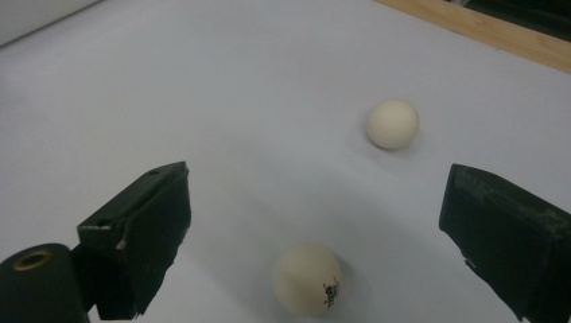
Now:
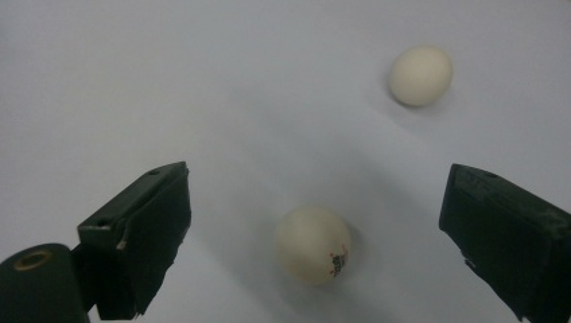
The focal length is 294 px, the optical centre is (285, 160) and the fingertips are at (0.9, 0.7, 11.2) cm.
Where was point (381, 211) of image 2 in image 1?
[369, 245]
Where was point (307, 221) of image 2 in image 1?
[301, 255]
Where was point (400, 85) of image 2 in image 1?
[377, 132]
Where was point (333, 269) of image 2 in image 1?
[326, 299]
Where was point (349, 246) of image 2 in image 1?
[340, 279]
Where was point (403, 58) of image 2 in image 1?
[376, 109]
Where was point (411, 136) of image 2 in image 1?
[391, 175]
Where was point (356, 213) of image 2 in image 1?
[346, 247]
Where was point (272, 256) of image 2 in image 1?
[270, 291]
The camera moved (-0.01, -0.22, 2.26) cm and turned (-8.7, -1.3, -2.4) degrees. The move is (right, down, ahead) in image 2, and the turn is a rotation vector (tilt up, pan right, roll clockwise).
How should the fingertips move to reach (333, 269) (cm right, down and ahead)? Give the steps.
In image 1: (326, 299)
Lens distortion: small
With the camera's turn undone = (326, 299) rotated by (8.7, 1.3, 2.4) degrees = (326, 250)
Shift in y = 250 - 269 = -19 px
Pixels from centre = 250 - 160 = 90 px
Depth = (focal length × move down - pixels from centre × move ahead) / shift = (294 × (-0.22) - 90 × 2.26) / (-19) = (-64.68 - 203.4) / (-19) = -268.08 / (-19) = 14.1 cm
Right of the camera = (x - centre x) × depth / focal length = (333 - 285) × 14.1 / 294 = 2.3 cm
Down from the camera = (y - centre y) × depth / focal length = (269 - 160) × 14.1 / 294 = 5.2 cm
Offset = (right, down, depth) - fingertips = (2.3, 5.2, 14.1) - (0.9, 0.7, 11.2) = (1.4, 4.5, 2.9) cm
Between the fingers? no
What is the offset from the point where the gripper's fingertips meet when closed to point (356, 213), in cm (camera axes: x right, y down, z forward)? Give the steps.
In image 1: (346, 247)
Lens distortion: small, but the parallax is too slight for a reliable depth
Depth ≈ 18.3 cm
Right of the camera = (x - centre x) × depth / focal length = (356 - 285) × 18.3 / 294 = 4.4 cm
Down from the camera = (y - centre y) × depth / focal length = (213 - 160) × 18.3 / 294 = 3.3 cm
Offset = (right, down, depth) - fingertips = (4.4, 3.3, 18.3) - (0.9, 0.7, 11.2) = (3.5, 2.6, 7.1) cm
Between the fingers? no
